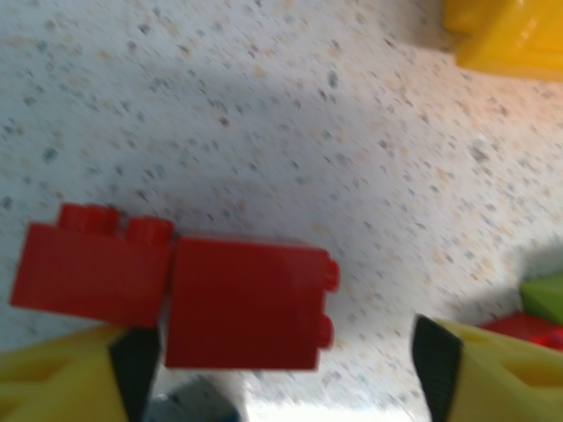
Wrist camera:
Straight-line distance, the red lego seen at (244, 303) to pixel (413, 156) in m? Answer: 0.084 m
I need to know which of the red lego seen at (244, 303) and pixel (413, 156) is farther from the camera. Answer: It's pixel (413, 156).
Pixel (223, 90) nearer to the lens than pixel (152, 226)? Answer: no
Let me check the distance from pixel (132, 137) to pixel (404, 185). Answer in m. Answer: 0.095 m
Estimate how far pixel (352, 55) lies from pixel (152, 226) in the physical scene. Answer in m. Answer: I'd say 0.091 m.
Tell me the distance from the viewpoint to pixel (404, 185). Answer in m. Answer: Estimated at 0.126 m.
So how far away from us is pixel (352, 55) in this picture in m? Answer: Maybe 0.122 m.
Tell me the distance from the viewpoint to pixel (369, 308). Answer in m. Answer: About 0.124 m from the camera.
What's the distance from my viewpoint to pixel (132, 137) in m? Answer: 0.108 m.
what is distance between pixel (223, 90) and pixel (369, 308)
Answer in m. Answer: approx 0.091 m
